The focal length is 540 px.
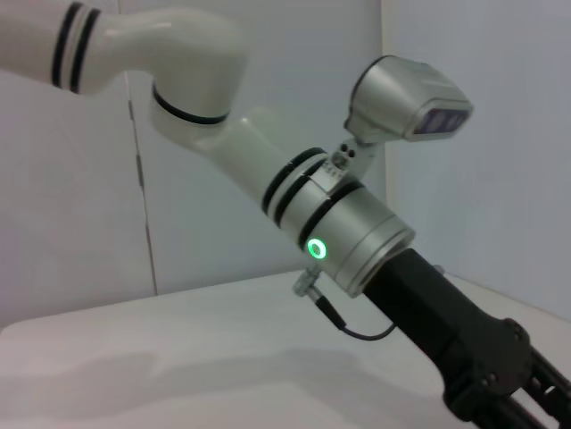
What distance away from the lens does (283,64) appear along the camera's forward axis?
0.750 m

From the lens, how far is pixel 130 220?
0.723 metres

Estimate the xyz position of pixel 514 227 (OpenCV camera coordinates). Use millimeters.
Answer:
(255, 13, 623)

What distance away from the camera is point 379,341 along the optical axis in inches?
22.68

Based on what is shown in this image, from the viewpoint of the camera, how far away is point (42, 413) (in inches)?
19.13

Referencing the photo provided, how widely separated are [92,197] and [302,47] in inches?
13.67

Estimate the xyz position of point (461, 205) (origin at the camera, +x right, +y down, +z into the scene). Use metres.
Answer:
(0.217, -0.014, 0.693)

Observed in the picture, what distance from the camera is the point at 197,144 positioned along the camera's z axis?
0.379m

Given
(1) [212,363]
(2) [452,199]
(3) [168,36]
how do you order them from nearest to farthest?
(3) [168,36] < (1) [212,363] < (2) [452,199]

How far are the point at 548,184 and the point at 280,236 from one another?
369 mm

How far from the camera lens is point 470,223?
2.237ft

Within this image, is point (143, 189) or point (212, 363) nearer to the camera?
point (212, 363)

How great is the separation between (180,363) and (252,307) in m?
0.145

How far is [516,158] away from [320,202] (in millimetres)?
355

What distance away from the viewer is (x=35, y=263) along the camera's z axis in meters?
0.696

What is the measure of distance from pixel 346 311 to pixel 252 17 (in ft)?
1.327

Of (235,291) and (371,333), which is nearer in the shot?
(371,333)

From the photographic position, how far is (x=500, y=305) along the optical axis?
0.619 m

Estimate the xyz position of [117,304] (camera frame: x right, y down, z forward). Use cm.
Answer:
(-23.4, 11.8, 72.8)

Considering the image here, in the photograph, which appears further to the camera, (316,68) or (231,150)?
(316,68)

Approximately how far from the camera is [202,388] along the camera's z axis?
511 millimetres

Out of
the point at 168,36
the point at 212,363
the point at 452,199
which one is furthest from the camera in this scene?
the point at 452,199

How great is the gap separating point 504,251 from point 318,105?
32.4cm
